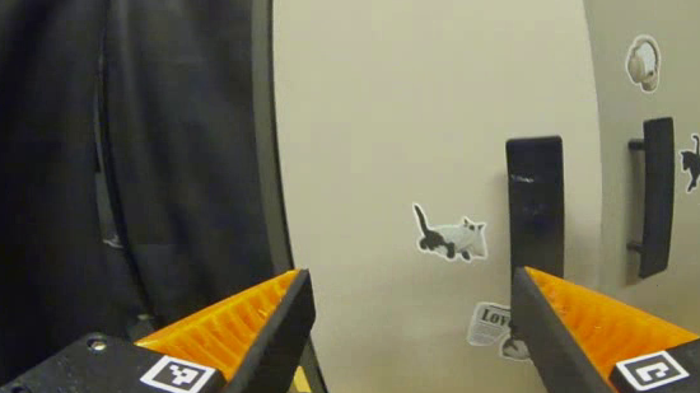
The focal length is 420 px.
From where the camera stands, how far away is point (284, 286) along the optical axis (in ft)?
0.50

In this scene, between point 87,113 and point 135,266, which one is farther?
point 135,266

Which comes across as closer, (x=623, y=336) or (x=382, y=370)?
(x=623, y=336)

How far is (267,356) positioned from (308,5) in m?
0.30

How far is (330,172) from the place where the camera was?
0.33 metres

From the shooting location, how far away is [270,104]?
33.1 cm

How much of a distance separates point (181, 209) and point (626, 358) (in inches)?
30.08

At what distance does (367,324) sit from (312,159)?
0.17 m

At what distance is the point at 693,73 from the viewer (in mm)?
262

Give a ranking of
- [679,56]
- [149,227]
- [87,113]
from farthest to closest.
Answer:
[149,227]
[87,113]
[679,56]

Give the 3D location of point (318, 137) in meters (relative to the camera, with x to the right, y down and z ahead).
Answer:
(-0.026, -0.053, 0.326)

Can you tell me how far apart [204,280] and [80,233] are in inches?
10.40

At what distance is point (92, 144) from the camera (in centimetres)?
65.8

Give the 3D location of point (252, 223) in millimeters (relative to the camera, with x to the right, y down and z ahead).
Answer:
(-181, 63, 750)

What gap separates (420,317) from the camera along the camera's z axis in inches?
12.94

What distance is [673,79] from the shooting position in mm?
267

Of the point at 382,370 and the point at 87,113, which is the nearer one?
the point at 382,370

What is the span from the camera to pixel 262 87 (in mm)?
329

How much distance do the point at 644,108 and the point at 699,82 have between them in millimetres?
81

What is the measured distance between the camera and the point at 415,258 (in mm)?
316

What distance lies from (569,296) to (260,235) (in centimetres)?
68.0

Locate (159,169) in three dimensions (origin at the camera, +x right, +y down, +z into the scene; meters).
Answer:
(-0.362, -0.037, 0.719)

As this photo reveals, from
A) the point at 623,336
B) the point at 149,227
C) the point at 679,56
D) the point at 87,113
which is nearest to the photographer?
the point at 623,336
